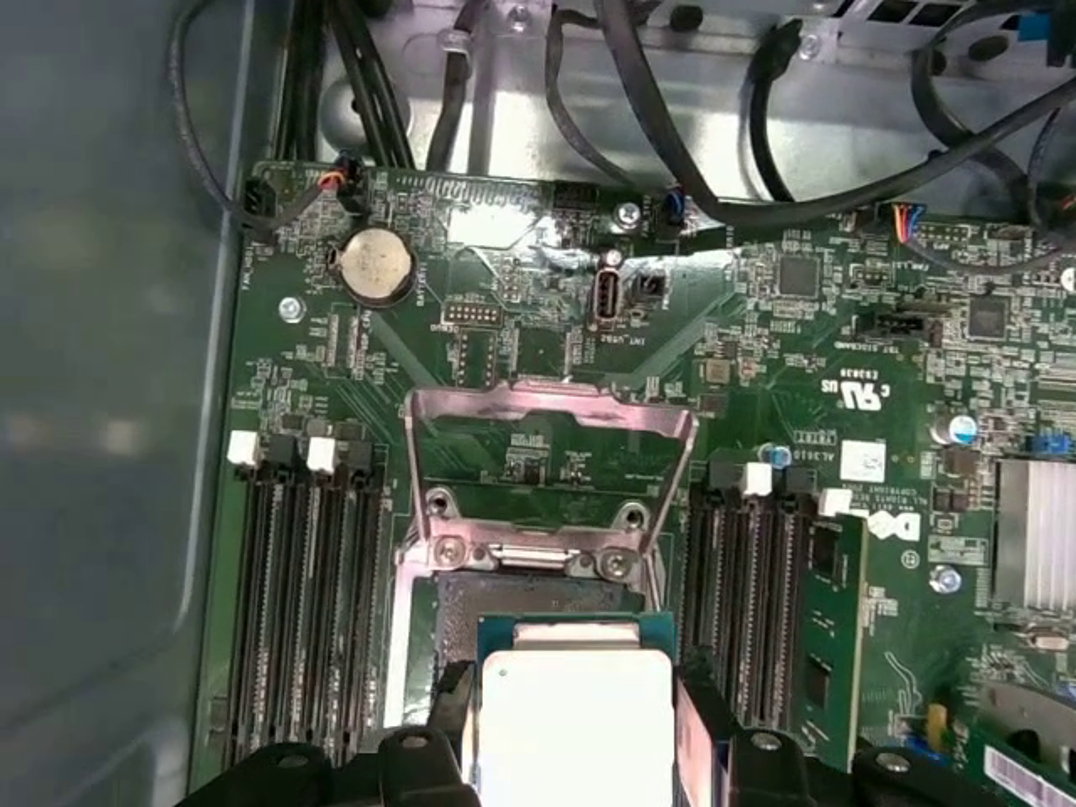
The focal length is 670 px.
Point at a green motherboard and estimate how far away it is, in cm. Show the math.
Position in the image: (812, 357)
Endpoints: (221, 477), (996, 477)
Apparent span = 996 - 221 = 775 px
True span ≈ 22.7 cm
Distance from the camera = focal length × true span / apparent span = 670 × 22.7 / 775 = 19.6 cm
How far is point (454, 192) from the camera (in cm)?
19.7
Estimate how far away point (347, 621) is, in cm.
18.8
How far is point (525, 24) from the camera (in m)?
0.211
